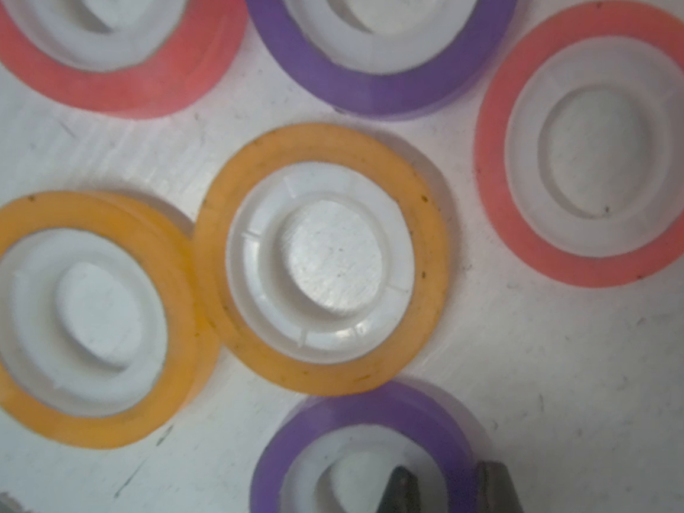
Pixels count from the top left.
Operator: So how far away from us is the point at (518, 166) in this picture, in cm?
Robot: 7.8 centimeters or so.
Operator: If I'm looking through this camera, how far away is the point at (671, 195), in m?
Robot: Roughly 0.072 meters from the viewpoint.
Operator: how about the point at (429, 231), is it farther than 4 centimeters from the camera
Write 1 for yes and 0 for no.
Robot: 1
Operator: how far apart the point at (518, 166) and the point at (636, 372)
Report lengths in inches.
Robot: Roughly 2.1 inches in a straight line.
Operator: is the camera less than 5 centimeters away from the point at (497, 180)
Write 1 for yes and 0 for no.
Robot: 0
